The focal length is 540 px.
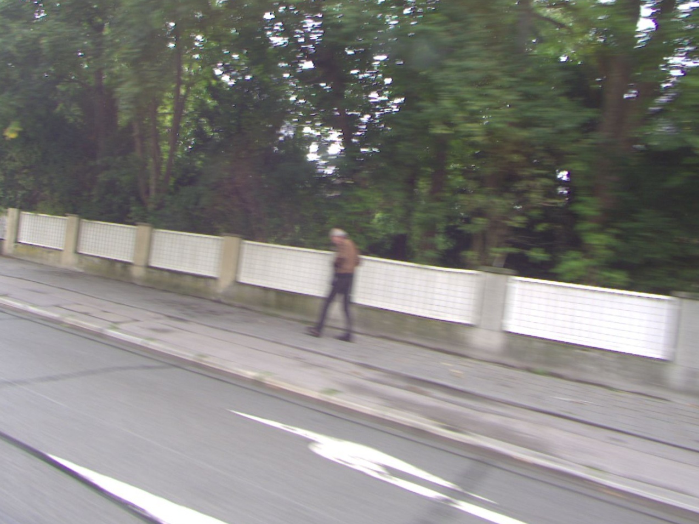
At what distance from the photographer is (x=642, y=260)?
874 cm

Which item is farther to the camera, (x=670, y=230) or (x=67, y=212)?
(x=67, y=212)

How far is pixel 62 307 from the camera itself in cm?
919

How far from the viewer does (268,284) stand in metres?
11.6

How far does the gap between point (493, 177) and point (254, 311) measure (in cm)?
539

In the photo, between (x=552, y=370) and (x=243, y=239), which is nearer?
(x=552, y=370)

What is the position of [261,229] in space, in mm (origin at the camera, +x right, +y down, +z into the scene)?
(-2041, -709, 12273)

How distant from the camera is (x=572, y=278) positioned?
9132 mm

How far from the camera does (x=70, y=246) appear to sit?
14.2 meters

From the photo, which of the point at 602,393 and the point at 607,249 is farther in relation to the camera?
the point at 607,249

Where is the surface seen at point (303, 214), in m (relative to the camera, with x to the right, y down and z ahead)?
(-1.09, -1.06, 12.47)

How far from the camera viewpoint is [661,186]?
872cm

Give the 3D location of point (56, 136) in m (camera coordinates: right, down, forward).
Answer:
(-8.10, -3.35, 14.12)

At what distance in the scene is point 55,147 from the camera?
46.4ft

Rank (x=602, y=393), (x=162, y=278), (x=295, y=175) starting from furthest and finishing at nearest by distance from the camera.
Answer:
(x=162, y=278), (x=295, y=175), (x=602, y=393)

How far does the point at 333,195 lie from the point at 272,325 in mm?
2877

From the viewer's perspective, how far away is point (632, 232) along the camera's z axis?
880 centimetres

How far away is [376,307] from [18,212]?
1176 centimetres

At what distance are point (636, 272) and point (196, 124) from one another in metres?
13.1

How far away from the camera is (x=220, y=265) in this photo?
1222 cm

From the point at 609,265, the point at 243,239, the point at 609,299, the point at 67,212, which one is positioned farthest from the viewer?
the point at 67,212

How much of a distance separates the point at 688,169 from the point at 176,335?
28.2 ft

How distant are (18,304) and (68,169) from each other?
615 cm
